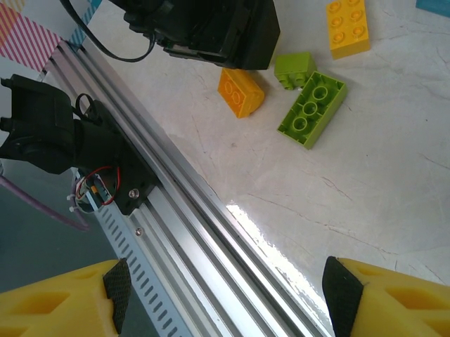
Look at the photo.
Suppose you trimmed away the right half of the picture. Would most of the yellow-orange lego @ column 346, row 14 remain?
no
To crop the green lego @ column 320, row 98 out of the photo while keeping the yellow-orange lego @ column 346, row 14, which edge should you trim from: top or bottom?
bottom
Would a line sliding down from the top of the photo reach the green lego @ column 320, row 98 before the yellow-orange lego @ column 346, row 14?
no
